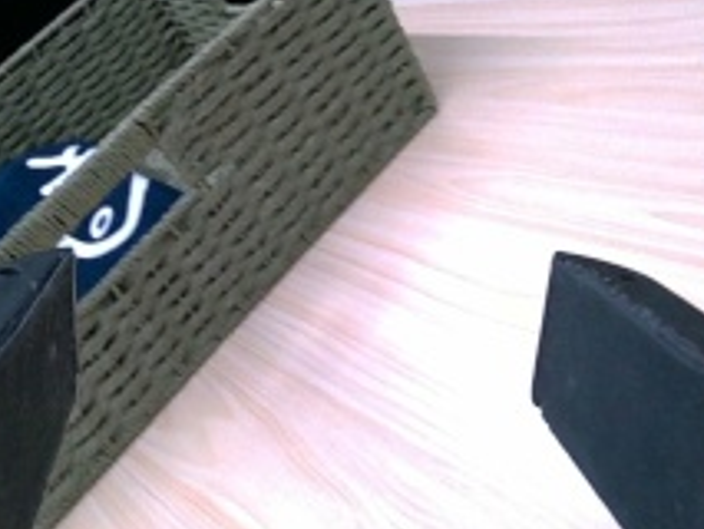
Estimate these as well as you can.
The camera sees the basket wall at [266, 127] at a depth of 35.3 centimetres.
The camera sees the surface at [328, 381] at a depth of 32.1 centimetres.
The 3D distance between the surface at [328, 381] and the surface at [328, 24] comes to 17.9 centimetres.
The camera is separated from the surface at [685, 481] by 7.6 centimetres.
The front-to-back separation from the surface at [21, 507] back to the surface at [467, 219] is 28.3 centimetres.
